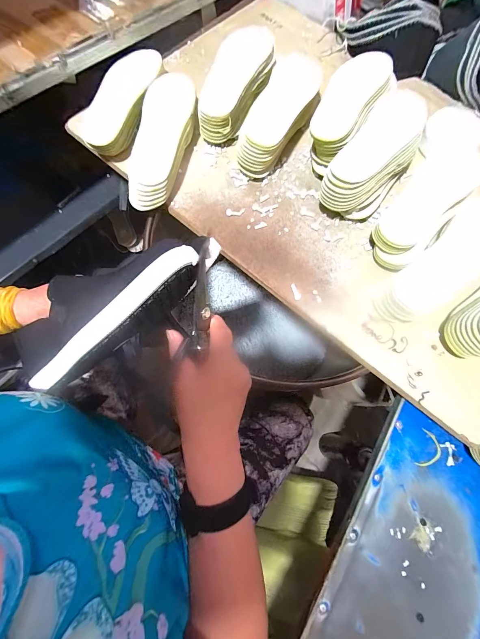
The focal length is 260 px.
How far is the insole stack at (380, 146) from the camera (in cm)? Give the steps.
Edges: (419, 94), (331, 212)
True size: about 25.3 cm
Size in pixels = sqrt((419 - 331)^2 + (212 - 94)^2) = 147 px
Distance from the camera = focal length * true size / size in pixels = 260 * 25.3 / 147 = 44.7 cm
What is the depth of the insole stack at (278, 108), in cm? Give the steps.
Edges: (311, 58), (244, 175)
True size: about 23.6 cm
Size in pixels = sqrt((311 - 244)^2 + (175 - 58)^2) = 135 px
Distance from the camera = focal length * true size / size in pixels = 260 * 23.6 / 135 = 45.5 cm
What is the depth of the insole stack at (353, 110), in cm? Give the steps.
Edges: (390, 57), (311, 158)
True size: about 22.9 cm
Size in pixels = sqrt((390 - 311)^2 + (158 - 57)^2) = 128 px
Distance from the camera = focal length * true size / size in pixels = 260 * 22.9 / 128 = 46.5 cm
